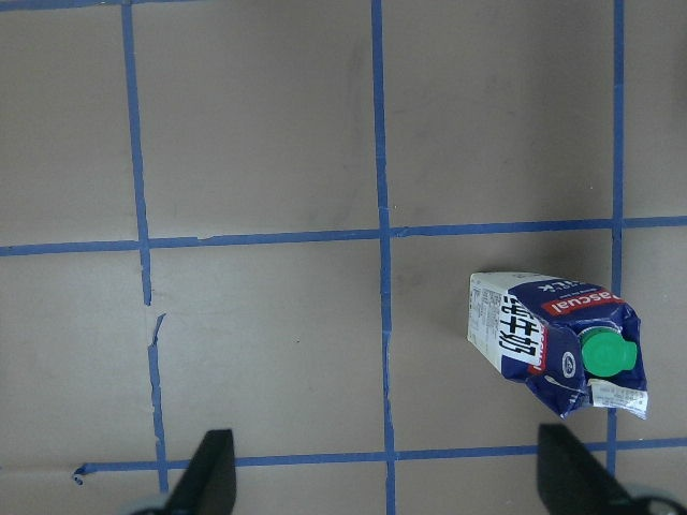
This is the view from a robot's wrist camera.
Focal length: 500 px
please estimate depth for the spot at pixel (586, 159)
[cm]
49.9 centimeters
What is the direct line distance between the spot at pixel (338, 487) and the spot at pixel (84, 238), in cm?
37.5 centimeters
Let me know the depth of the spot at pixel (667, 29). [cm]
48.5 centimeters
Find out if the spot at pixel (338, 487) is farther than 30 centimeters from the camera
Yes
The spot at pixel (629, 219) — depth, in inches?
19.9 inches
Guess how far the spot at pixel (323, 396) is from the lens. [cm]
52.6 centimeters
